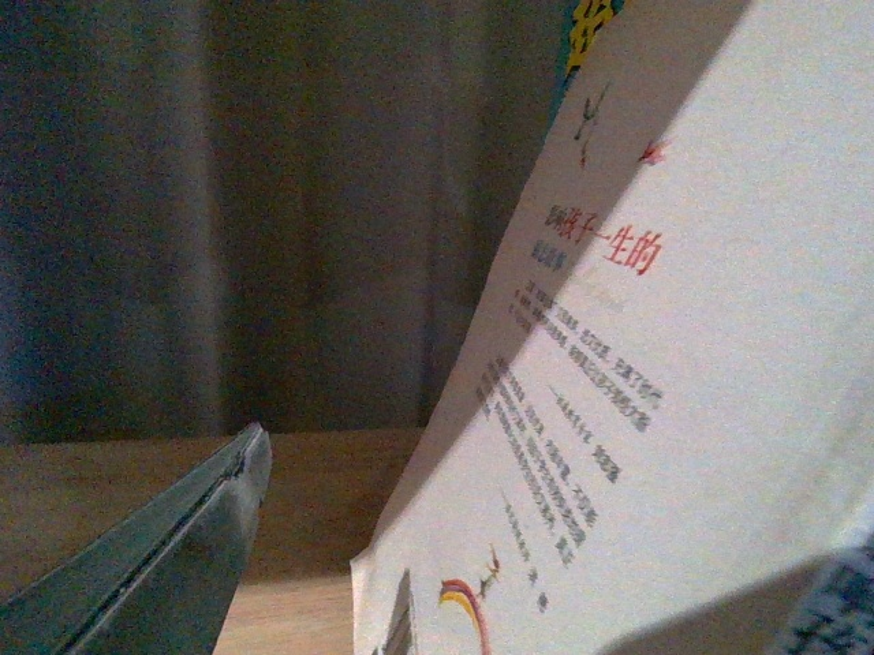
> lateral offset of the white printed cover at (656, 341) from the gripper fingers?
2.5 cm to the right
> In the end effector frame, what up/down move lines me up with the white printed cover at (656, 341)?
2.7 cm up
